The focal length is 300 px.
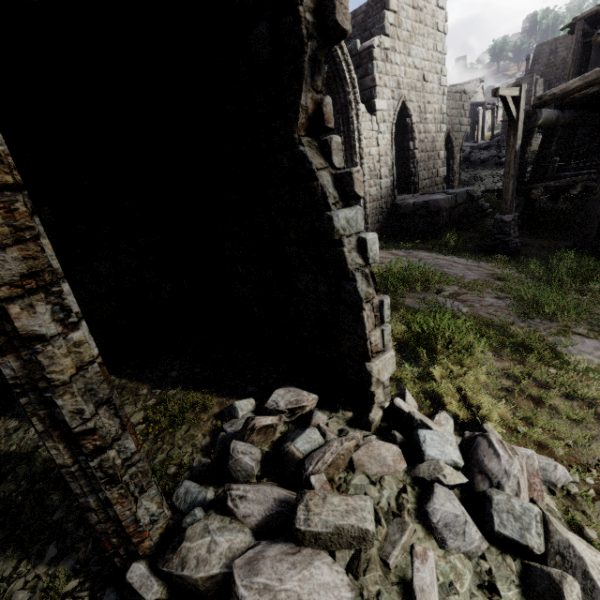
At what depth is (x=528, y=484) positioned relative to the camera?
3.03 m

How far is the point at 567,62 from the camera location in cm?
3425

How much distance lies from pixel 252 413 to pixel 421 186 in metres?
14.4

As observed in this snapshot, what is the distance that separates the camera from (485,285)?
305 inches

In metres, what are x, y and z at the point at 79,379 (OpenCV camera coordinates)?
(-1.65, 0.59, 2.25)

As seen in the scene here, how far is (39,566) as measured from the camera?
318 cm

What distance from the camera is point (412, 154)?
46.1 feet

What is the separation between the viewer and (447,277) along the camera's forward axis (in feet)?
26.5

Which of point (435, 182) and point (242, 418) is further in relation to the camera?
point (435, 182)

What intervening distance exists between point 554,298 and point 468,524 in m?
5.69

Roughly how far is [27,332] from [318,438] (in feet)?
9.27

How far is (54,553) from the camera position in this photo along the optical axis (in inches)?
128

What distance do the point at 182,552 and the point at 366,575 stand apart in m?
1.49

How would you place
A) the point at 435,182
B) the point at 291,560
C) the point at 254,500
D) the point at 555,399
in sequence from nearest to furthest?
the point at 291,560 → the point at 254,500 → the point at 555,399 → the point at 435,182

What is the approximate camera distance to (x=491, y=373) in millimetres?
4938

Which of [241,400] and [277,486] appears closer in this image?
[277,486]

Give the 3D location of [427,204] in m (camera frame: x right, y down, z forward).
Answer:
(5.13, -3.81, 12.02)

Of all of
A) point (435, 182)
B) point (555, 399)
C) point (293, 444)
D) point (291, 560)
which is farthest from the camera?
point (435, 182)

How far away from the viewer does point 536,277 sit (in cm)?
759

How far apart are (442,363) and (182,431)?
435cm

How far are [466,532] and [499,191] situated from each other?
11.3m

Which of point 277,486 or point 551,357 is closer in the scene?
point 277,486

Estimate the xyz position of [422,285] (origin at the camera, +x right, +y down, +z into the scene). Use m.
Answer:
(3.15, -0.37, 7.72)
